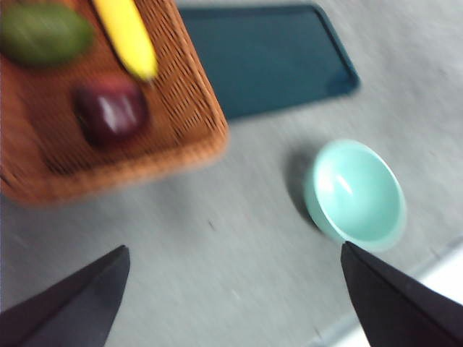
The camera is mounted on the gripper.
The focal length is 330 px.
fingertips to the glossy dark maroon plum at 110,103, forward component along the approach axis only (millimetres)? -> 184 millimetres.
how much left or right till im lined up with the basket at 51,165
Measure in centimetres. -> 17.2 centimetres to the left.
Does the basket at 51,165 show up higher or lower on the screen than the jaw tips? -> Higher.
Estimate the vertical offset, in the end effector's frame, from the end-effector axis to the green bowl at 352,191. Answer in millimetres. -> 99 millimetres down.
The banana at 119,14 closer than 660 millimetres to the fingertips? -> Yes.
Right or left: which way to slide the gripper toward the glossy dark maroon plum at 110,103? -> Left.
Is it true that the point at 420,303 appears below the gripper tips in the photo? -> Yes.
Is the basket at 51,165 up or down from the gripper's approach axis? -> Down.
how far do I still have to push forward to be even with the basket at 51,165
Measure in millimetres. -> 181 millimetres.
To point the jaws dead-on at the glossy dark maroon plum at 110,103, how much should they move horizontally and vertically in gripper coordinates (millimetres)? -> 111 millimetres to the left and 29 millimetres up.
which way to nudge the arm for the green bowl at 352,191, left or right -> Right.
